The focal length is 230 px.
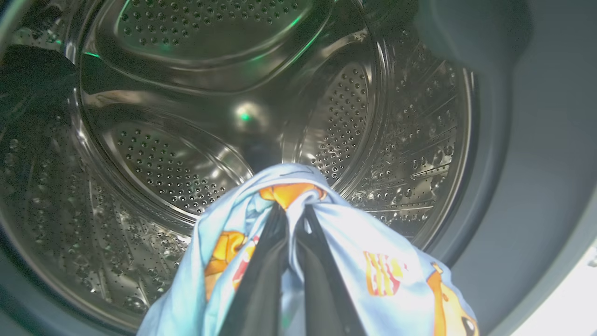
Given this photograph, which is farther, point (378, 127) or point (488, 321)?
point (378, 127)

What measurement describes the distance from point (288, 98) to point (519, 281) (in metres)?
0.314

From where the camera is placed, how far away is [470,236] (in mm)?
163

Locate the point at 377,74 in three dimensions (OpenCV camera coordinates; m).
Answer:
(0.122, -0.134, 0.350)

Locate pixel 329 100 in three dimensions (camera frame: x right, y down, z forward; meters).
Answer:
(0.051, -0.100, 0.373)

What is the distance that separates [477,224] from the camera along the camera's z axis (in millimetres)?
158

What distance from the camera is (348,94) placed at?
0.376 metres

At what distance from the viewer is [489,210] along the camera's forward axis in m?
0.149

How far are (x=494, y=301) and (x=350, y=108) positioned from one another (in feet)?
1.018

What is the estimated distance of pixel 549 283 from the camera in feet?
0.370

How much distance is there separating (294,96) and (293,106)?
16 millimetres

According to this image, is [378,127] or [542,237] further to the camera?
[378,127]

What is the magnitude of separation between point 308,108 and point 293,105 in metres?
0.028

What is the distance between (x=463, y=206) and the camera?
172mm

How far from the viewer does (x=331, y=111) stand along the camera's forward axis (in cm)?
38.3

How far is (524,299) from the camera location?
0.123 metres
